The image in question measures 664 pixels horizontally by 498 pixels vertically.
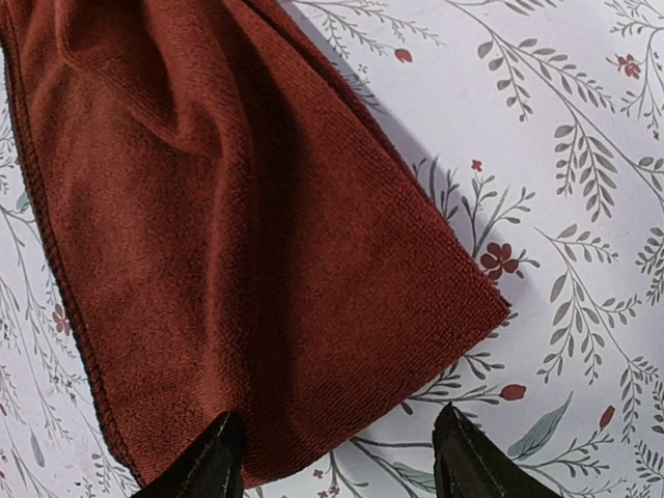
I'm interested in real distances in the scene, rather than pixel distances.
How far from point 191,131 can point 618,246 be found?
0.510 ft

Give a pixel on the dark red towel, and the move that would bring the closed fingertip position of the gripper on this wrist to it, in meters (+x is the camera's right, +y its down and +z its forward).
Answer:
[228,238], offset (-0.032, -0.055, 0.005)

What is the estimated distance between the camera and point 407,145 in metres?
0.113

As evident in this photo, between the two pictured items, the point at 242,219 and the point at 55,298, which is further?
the point at 55,298

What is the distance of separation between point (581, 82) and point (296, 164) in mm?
117

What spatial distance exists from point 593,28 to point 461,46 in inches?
2.78

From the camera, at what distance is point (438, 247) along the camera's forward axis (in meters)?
0.092

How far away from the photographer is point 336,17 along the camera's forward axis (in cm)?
11.6

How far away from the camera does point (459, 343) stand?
90 millimetres

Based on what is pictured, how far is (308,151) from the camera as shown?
0.331ft

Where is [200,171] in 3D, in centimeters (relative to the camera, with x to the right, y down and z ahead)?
(-4.4, -2.5, 10.9)

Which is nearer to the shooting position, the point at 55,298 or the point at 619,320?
the point at 619,320

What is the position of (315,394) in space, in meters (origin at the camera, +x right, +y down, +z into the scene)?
(-0.005, 0.044, 0.098)

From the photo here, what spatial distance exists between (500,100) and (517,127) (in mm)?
11

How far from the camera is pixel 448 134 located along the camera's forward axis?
11.1cm

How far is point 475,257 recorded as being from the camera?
11.0 cm

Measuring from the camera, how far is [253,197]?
100mm
